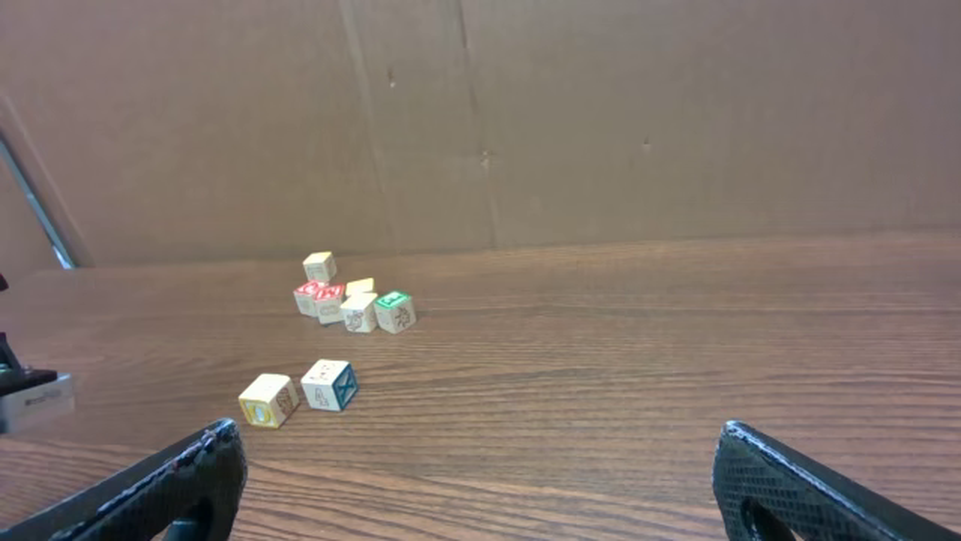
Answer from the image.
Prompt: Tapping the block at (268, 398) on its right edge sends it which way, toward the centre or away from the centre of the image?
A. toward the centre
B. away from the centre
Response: B. away from the centre

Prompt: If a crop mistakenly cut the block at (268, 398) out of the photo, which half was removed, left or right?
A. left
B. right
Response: A. left

